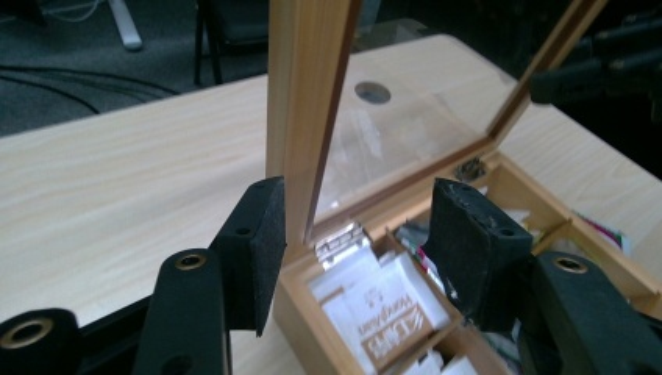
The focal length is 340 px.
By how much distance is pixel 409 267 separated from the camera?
0.216 meters

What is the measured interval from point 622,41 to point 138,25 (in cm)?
183.5

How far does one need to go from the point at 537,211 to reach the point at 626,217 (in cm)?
19.5

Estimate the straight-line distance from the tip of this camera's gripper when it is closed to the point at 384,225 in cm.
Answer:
12.4

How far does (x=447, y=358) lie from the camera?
0.220 metres

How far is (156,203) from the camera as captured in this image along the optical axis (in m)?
0.298

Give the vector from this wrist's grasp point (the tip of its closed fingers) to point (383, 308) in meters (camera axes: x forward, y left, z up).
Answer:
(0.092, -0.022, -0.067)

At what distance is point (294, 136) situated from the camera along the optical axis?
14.4cm

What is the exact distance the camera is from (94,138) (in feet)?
1.090

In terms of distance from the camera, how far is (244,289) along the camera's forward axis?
0.075 meters

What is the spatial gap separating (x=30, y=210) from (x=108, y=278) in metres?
0.097

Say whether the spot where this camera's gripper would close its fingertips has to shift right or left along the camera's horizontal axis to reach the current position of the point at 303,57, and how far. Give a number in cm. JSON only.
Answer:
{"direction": "left", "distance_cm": 2.0}

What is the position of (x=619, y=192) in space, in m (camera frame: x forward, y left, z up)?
(0.407, -0.352, -0.008)

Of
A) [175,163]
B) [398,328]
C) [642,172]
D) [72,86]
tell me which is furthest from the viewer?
[72,86]

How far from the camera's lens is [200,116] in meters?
0.375

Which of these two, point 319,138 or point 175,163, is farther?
point 175,163

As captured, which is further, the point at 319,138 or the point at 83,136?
the point at 83,136

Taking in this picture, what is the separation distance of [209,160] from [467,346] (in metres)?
0.274

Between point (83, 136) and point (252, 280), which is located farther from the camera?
point (83, 136)

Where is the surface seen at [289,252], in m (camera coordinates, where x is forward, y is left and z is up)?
(0.200, 0.023, -0.039)

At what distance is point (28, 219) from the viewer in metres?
0.271

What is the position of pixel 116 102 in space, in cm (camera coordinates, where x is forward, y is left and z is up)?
(124.3, 78.9, 31.3)

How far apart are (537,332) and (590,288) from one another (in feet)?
0.048

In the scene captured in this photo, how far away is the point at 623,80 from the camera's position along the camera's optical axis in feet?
0.670

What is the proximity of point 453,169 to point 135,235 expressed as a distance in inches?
10.45

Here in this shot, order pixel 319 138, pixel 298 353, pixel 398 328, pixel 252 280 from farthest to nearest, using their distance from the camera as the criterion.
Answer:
1. pixel 298 353
2. pixel 398 328
3. pixel 319 138
4. pixel 252 280

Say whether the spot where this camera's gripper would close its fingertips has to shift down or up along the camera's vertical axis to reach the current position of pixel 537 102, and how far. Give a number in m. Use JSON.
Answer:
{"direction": "up", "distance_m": 0.066}
